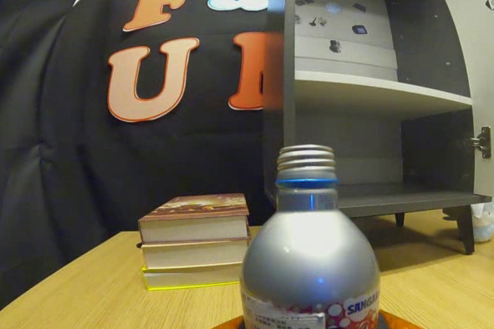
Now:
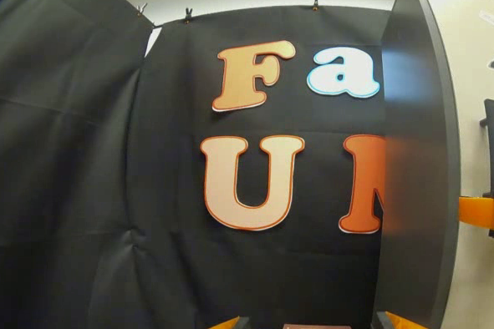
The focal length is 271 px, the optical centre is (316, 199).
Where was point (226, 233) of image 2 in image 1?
[125, 129]
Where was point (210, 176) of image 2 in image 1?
[113, 81]
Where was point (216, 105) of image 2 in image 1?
[127, 27]
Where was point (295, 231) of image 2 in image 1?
[188, 116]
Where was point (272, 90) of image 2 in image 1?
[176, 11]
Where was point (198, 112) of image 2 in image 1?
[110, 37]
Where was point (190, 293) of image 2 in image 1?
[94, 205]
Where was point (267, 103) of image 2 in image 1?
[171, 20]
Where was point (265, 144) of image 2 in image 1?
[164, 47]
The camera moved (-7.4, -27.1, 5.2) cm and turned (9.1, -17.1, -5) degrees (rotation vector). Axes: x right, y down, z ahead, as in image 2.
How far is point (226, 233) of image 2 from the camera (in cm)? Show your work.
In image 1: (125, 129)
Lens distortion: too large to triangulate
Depth by eye ≈ 74.3 cm
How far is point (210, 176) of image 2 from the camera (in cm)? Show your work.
In image 1: (113, 81)
Lens distortion: too large to triangulate
Depth by eye ≈ 74.3 cm
